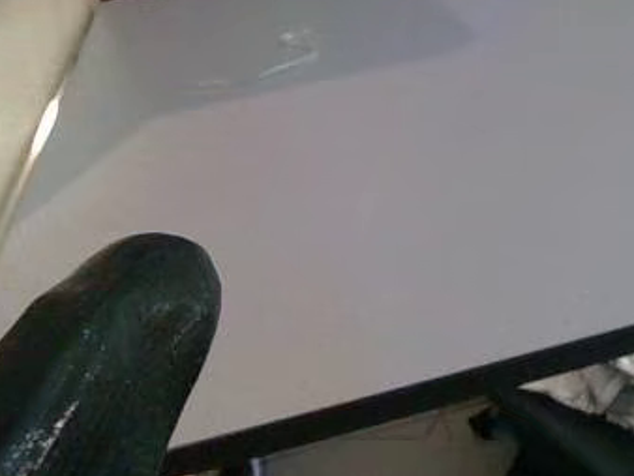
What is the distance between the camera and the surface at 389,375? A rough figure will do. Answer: 11 inches
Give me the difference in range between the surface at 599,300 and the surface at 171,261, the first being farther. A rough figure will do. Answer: 7 inches
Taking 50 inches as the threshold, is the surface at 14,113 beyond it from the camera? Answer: No
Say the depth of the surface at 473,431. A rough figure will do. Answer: 43 inches
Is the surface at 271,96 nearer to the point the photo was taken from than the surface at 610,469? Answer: Yes
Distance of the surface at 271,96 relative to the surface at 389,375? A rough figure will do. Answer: 11 inches
